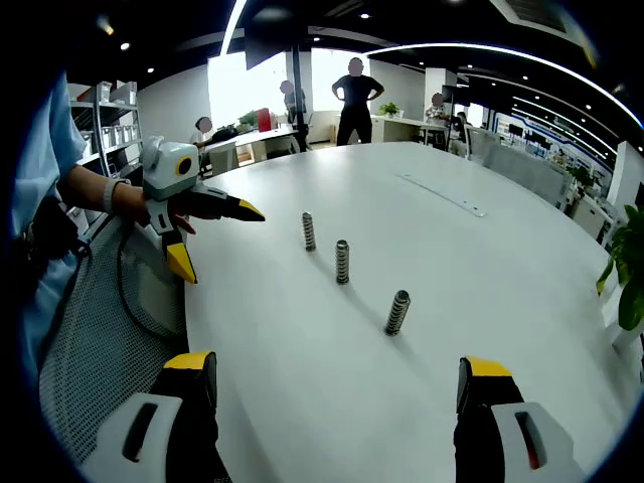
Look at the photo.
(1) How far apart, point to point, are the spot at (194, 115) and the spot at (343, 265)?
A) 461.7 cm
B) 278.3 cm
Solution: A
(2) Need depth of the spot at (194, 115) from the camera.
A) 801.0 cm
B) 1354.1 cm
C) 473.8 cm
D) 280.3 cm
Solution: D
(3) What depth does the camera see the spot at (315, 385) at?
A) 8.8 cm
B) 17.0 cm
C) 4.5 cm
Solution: B
